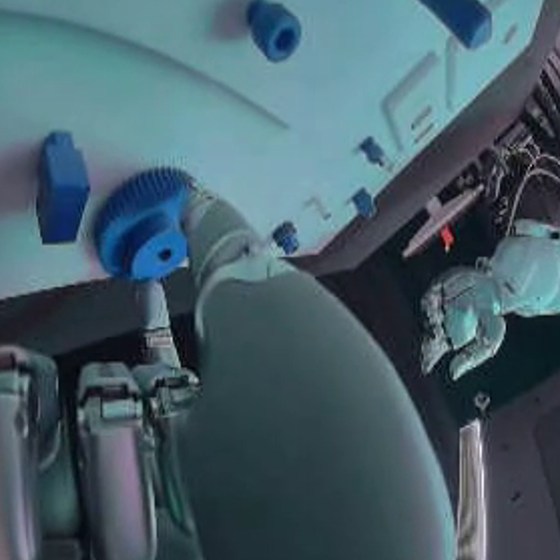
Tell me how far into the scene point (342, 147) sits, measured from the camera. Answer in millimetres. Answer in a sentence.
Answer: The distance from the camera to point (342, 147) comes out to 209 millimetres.
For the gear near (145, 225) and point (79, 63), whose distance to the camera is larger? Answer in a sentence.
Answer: Looking at the gear near (145, 225) and point (79, 63), the one further back is the gear near (145, 225).
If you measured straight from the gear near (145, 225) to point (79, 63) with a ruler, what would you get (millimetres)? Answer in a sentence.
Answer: The distance from the gear near (145, 225) to point (79, 63) is 66 millimetres.
